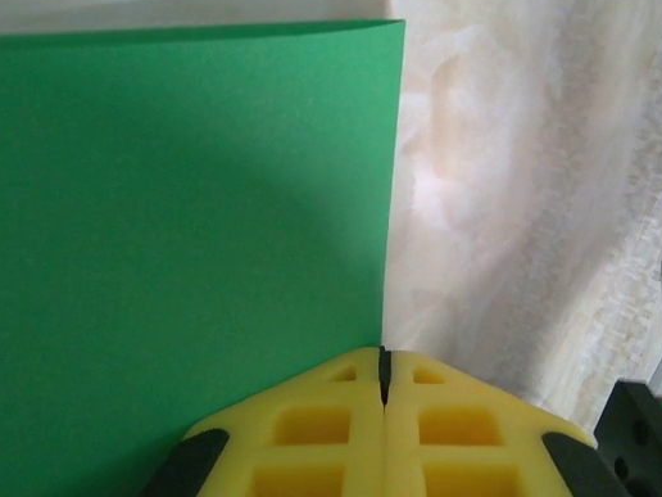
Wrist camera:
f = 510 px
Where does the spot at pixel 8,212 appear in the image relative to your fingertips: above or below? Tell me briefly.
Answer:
The spot at pixel 8,212 appears above the fingertips in the image.
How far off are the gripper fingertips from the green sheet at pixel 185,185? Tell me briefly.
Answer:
The green sheet at pixel 185,185 is located 5.5 centimetres from the end effector's fingertips.
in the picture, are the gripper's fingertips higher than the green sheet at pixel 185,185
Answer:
No.
